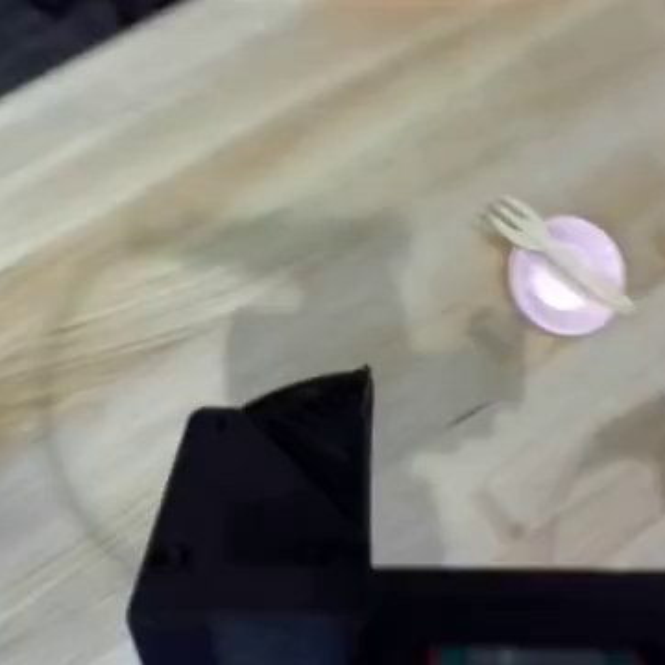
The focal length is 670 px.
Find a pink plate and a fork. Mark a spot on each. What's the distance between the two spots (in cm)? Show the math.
Pink plate: pixel (553, 303), depth ≈ 45.7 cm
Fork: pixel (512, 215), depth ≈ 45.7 cm
Gap across the image ≈ 6.6 cm
Depth gap = 45.7 − 45.7 = 0.0 cm
Distance = √(gap across the image² + depth gap²) = √(6.6² + 0.0²) = 6.6 cm
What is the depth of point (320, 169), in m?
0.437
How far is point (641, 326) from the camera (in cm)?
47.2
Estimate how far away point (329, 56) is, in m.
0.439
